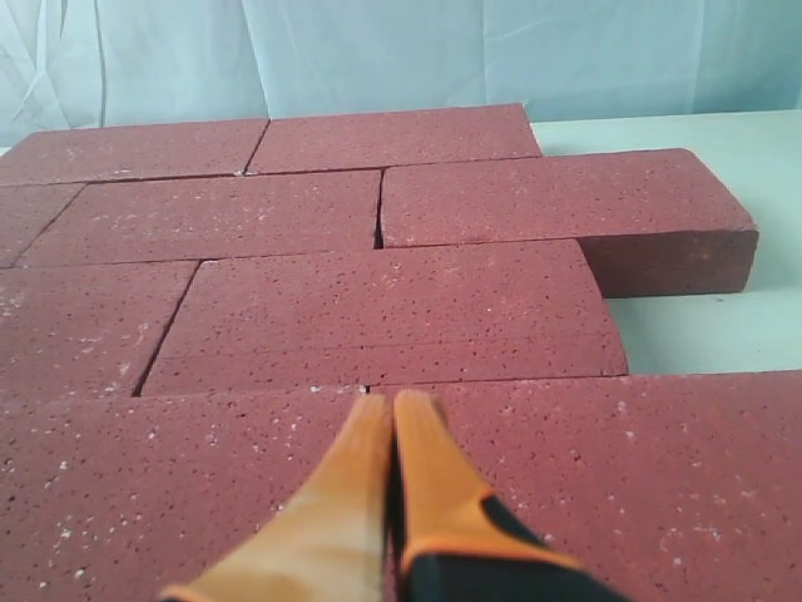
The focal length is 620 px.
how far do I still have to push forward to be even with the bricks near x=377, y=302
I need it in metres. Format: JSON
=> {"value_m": 0.217}
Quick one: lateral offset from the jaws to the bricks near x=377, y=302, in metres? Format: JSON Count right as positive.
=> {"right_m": -0.009}
